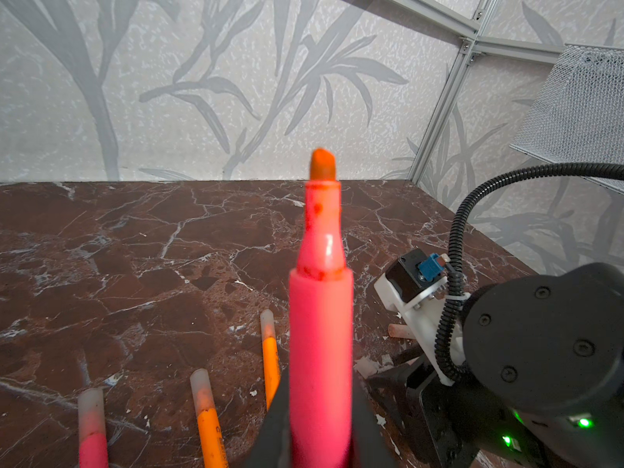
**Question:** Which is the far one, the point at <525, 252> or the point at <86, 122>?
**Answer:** The point at <525, 252> is further away.

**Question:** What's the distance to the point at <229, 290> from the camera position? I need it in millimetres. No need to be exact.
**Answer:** Around 344 mm.

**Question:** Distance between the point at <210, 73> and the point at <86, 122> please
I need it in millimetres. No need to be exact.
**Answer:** ~219 mm

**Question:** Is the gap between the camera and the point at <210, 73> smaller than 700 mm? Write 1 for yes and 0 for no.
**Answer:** 1

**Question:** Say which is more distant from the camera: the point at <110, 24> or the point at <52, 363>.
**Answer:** That's the point at <110, 24>.

